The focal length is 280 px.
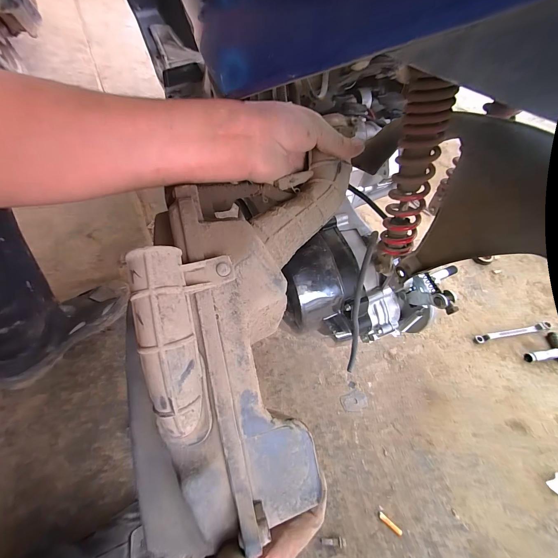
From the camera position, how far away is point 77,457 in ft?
1.596

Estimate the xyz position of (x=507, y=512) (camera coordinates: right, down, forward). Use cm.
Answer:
(39.0, 40.0, 47.4)

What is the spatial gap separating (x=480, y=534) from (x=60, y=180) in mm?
743

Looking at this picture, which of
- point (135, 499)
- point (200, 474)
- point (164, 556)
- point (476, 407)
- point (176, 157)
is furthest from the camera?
point (476, 407)

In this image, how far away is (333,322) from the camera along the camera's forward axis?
15.22 inches

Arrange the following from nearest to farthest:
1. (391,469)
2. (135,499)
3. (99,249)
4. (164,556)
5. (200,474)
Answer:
(200,474) → (164,556) → (135,499) → (391,469) → (99,249)

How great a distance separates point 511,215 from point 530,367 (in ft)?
1.975

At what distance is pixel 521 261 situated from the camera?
805mm

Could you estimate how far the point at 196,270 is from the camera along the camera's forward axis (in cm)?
20.8

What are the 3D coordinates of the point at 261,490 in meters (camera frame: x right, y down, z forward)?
(-0.012, 0.154, 0.203)

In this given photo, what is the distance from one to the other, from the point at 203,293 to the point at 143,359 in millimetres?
58

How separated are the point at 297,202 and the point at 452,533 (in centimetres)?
59.0

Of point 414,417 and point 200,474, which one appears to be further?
point 414,417

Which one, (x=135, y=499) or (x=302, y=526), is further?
(x=135, y=499)

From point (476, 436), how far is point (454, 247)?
1.562 feet

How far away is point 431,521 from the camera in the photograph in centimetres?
46.7

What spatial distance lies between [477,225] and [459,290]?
1.910 feet

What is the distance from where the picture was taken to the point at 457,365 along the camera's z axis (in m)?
0.625

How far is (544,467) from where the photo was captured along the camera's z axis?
0.509m

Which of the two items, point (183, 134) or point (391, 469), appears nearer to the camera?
point (183, 134)

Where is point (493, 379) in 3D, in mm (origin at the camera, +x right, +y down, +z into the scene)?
(470, 219, 607)

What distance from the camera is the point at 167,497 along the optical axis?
20.9cm

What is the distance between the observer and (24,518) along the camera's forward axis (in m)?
0.441
